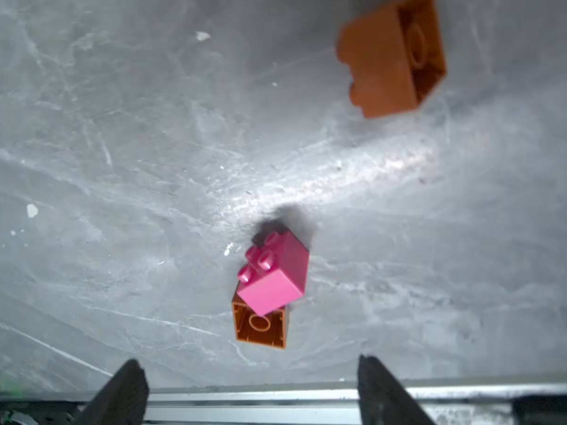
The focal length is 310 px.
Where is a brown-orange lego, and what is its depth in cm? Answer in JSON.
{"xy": [391, 42], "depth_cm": 9.9}
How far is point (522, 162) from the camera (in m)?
0.133
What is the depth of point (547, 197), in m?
0.137
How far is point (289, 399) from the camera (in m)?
0.249
